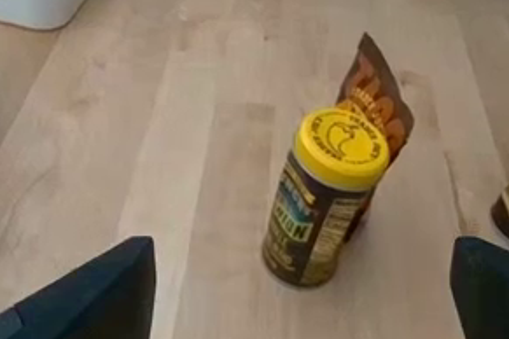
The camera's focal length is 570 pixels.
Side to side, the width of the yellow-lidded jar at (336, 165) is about 4cm.
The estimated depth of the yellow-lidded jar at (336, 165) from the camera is 28cm.
